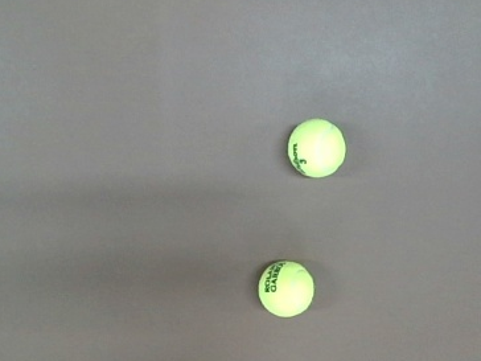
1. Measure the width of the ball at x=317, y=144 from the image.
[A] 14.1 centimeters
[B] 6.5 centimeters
B
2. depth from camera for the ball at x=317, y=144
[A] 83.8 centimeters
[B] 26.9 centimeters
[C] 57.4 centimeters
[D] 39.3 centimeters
C
